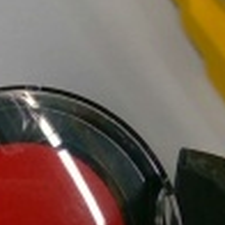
Operator: Which has the larger depth value, pixel (143, 3) or pixel (141, 189)?
A) pixel (141, 189)
B) pixel (143, 3)
Robot: B) pixel (143, 3)
Operator: In this image, is pixel (141, 143) over 6 inches away from the camera?
A) Yes
B) No
Robot: B) No
Operator: Please tell me the depth of pixel (47, 189) as seen from the camera.
A) 3.3 inches
B) 0.5 inches
C) 0.9 inches
D) 1.7 inches
Robot: A) 3.3 inches
Operator: Is pixel (108, 106) less than 12 inches out from the lens?
A) Yes
B) No
Robot: A) Yes
Operator: How far from pixel (47, 189) is pixel (194, 97)?
A) 31.5 inches
B) 3.2 inches
C) 6.9 inches
D) 14.7 inches
Robot: C) 6.9 inches
Operator: how far away is pixel (194, 97) from the camera in this shot
A) 18.7 inches
B) 5.2 inches
C) 2.7 inches
D) 9.9 inches
Robot: D) 9.9 inches
Operator: What is the Euclidean distance between pixel (125, 44) and pixel (108, 106)?
A) 1.3 inches
B) 2.4 inches
Robot: A) 1.3 inches
Operator: What is the Euclidean distance between pixel (141, 189) and pixel (141, 143) (inches)?
Robot: 0.3 inches
